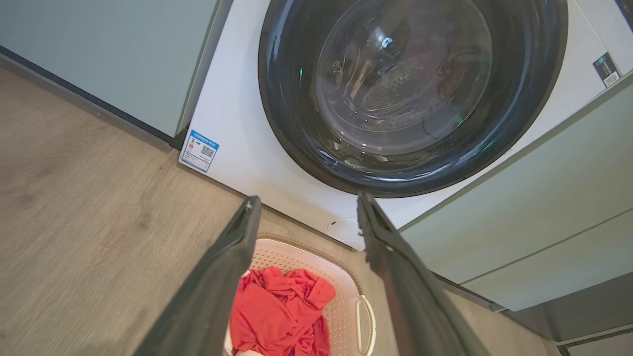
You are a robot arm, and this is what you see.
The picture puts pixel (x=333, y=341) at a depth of 50 cm.
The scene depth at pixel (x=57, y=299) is 36 cm.
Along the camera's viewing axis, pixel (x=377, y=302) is 73 cm out.
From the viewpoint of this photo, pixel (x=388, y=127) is 50 cm away.
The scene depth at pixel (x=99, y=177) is 51 cm.
